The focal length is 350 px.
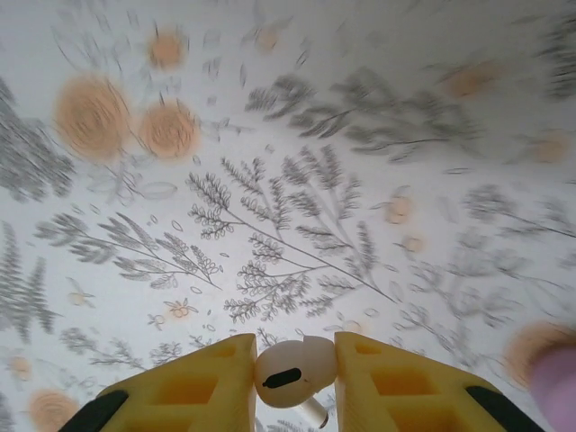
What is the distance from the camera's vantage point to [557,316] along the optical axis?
170 millimetres

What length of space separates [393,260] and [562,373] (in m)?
0.088

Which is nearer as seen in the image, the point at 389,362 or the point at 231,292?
the point at 389,362

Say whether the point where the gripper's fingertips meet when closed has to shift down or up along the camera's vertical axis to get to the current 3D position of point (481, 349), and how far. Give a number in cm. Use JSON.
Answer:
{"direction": "down", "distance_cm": 3.3}

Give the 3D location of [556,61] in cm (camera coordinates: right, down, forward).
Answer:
(11.2, -6.5, 14.6)

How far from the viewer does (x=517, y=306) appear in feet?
0.562

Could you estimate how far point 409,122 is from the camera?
0.523 feet

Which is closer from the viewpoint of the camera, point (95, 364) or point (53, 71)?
point (53, 71)

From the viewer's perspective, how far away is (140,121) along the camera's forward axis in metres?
0.176

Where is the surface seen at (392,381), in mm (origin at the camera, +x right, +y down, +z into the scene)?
(21, 34, 72)

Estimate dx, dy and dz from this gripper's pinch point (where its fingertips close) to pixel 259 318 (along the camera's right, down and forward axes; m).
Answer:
(-0.018, 0.020, 0.098)

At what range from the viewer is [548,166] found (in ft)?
0.510

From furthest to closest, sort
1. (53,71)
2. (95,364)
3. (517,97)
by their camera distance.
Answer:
1. (95,364)
2. (53,71)
3. (517,97)

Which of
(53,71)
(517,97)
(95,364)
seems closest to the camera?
(517,97)

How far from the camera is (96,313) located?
20.6cm

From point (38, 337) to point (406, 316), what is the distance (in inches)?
8.68

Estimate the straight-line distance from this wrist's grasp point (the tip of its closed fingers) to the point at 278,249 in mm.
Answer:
90

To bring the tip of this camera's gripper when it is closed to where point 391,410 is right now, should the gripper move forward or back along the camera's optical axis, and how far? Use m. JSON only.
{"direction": "back", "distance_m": 0.036}

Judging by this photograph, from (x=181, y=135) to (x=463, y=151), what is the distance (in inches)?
5.31

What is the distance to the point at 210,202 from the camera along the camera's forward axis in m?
0.181

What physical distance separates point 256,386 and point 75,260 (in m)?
0.165

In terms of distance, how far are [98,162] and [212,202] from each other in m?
0.065

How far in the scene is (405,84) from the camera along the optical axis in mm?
156

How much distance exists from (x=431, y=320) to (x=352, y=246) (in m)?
0.057

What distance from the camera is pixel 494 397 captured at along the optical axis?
5.9cm

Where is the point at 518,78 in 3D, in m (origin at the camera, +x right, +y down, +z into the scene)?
(0.098, -0.059, 0.149)
